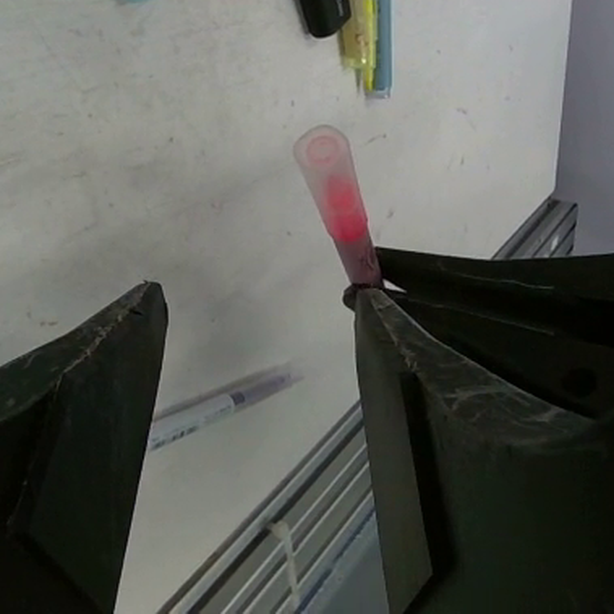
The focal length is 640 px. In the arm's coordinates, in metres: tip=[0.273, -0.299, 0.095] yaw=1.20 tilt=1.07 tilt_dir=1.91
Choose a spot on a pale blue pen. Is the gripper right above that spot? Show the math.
Pale blue pen: at (384, 5)
Spot straight below the gripper: (52, 242)
Offset right in the picture ≈ 0.179 m
Offset up in the picture ≈ 0.077 m
Picture right, in the arm's axes = (cos(yaw), sin(yaw)) = (cos(1.20), sin(1.20)) = (0.362, 0.932)
Picture up, in the arm's axes = (-sin(yaw), cos(yaw)) = (-0.932, 0.362)
Move = offset right × picture right + offset up × picture up = 0.179 × (0.362, 0.932) + 0.077 × (-0.932, 0.362) = (-0.007, 0.195) m
Goal = tip + move = (0.273, -0.299) + (-0.007, 0.195) = (0.266, -0.104) m
Length of the move = √((-0.007)² + 0.195²) = 0.195 m
Lined up (within 0.02 m)? 0.195 ≥ 0.02, so no
